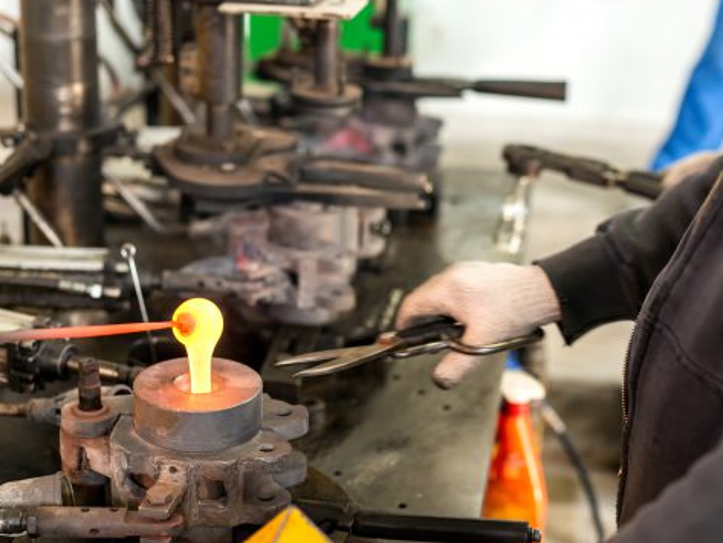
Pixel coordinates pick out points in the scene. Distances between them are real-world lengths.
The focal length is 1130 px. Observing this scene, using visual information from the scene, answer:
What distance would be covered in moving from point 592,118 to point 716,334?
4315 millimetres

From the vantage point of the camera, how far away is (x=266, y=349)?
56.0 inches

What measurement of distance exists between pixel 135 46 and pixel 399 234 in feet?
2.60

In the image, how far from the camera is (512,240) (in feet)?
6.17

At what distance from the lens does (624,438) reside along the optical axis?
0.91m

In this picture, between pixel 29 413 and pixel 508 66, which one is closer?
pixel 29 413

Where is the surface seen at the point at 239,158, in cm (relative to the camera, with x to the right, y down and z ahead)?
(-16, -15, 150)

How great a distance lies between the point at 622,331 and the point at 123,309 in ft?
6.90

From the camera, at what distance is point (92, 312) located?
1.47m

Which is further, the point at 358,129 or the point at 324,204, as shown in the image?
the point at 358,129

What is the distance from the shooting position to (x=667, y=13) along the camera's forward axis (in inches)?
186

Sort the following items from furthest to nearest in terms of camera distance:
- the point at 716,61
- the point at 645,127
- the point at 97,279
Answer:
the point at 645,127
the point at 716,61
the point at 97,279

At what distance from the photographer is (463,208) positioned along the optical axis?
2052mm

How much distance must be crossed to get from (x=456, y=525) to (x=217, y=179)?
0.65m

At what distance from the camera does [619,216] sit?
126 cm

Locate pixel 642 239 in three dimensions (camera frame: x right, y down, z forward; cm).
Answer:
(30, -3, 120)

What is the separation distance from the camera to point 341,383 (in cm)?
137

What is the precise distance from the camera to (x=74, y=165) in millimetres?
1546

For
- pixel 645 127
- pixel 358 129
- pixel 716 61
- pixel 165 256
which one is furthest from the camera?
pixel 645 127

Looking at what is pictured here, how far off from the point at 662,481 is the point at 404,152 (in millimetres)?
1288

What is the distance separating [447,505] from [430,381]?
28 cm

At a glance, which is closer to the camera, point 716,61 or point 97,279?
point 97,279

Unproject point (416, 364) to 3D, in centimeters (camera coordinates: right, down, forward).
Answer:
(7, 12, 143)
